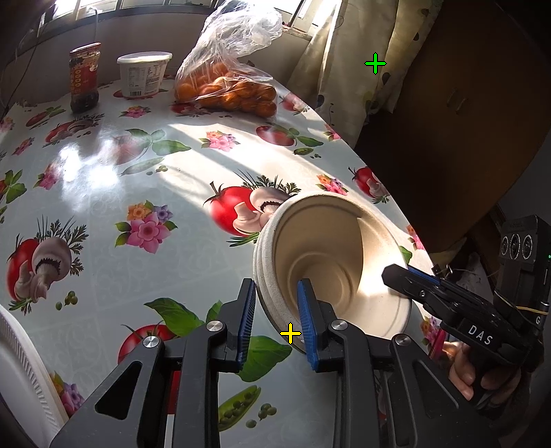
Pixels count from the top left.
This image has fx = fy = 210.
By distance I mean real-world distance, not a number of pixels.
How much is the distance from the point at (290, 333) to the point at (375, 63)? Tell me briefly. Just about 64.3 cm.
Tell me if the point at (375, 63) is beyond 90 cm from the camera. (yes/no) No.
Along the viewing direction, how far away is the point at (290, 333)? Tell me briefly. About 10.2 cm.
